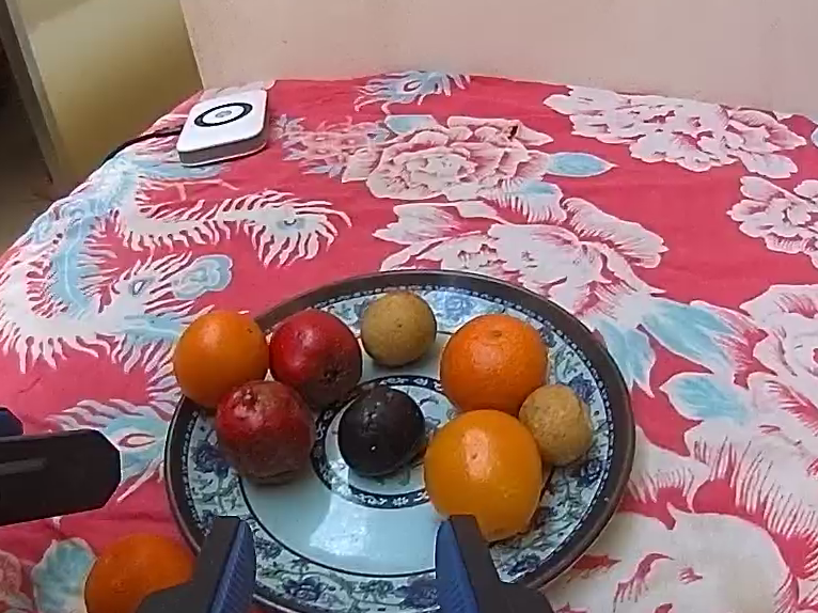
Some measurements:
The wrinkled red fruit near 261,421 appears at a camera distance of 0.187 metres.
The width of the wrinkled red fruit near 261,421 is 0.028 metres.
From the lens, the blue-patterned plate near 344,541 is about 0.188 metres away.
